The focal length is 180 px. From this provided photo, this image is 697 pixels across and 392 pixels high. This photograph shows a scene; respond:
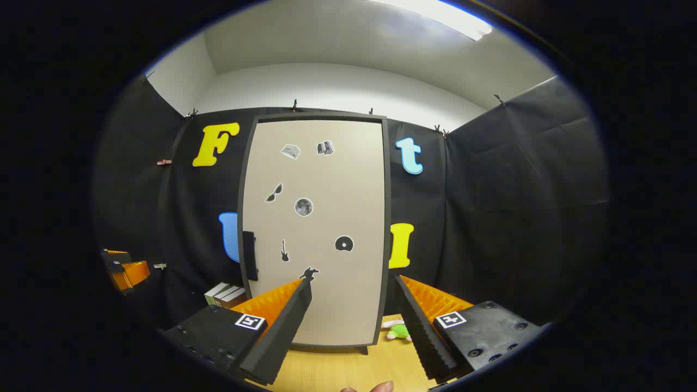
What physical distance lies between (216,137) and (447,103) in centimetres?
196.1

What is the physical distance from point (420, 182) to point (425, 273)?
710mm

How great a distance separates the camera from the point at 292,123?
1.367ft

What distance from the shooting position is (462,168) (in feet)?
3.049

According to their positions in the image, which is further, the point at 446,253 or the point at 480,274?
the point at 446,253

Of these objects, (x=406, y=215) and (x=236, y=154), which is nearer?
(x=236, y=154)

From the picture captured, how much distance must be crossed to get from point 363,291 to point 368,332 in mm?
192

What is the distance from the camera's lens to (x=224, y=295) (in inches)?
16.47

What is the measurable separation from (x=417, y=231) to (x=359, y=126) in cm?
84.8

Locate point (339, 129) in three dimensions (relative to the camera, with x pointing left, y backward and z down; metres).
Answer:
(0.027, -0.425, -0.211)

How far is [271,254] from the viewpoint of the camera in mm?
368

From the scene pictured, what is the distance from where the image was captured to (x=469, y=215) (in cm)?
84.6

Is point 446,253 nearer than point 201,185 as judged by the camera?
No

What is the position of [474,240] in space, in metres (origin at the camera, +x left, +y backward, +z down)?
(-0.693, -0.772, 0.252)

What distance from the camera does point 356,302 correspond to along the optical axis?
37.9cm

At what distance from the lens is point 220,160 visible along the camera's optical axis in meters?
0.774

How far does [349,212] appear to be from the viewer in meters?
0.397
